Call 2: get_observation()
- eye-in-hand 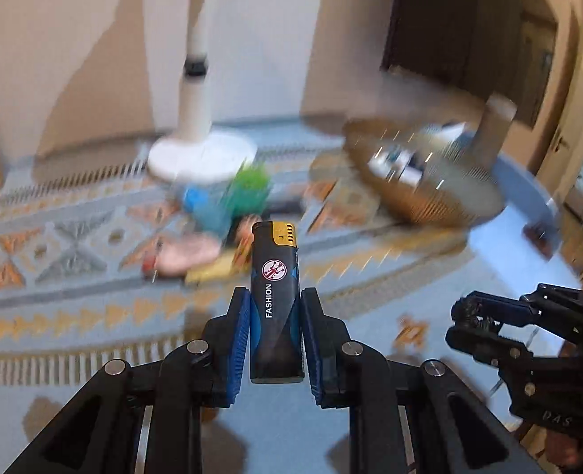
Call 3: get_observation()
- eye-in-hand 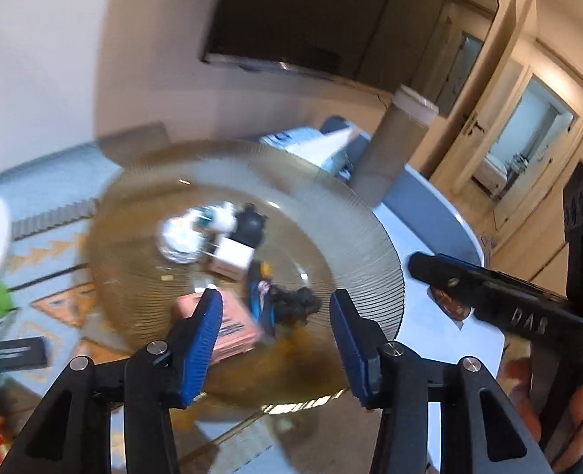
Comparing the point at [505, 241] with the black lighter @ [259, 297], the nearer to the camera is the black lighter @ [259, 297].
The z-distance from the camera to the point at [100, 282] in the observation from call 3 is 0.143 m.
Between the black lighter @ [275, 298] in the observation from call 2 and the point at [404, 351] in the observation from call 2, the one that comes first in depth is the black lighter @ [275, 298] in the observation from call 2.
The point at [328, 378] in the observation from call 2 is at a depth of 0.073 m.
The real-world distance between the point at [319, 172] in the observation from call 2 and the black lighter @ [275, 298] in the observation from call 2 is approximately 0.308 m.
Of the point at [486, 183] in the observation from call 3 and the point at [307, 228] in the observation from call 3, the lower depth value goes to the point at [307, 228] in the observation from call 3.
